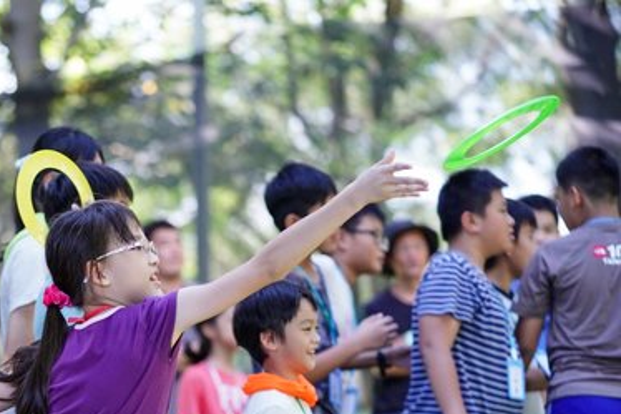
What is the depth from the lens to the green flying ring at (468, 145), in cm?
872.7
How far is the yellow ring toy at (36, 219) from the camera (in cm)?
889.1
